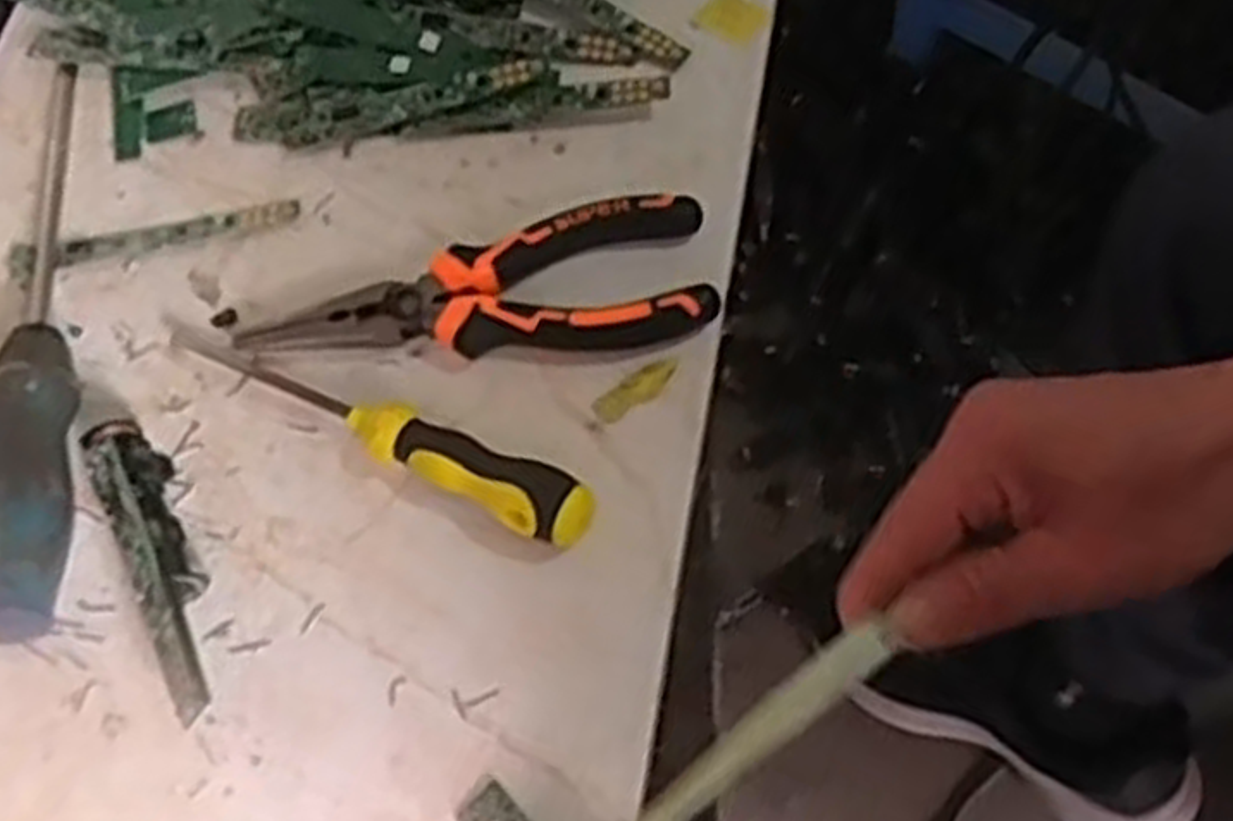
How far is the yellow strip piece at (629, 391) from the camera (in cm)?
43.8
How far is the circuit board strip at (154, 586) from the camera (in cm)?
39.8
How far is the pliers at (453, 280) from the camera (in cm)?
44.0
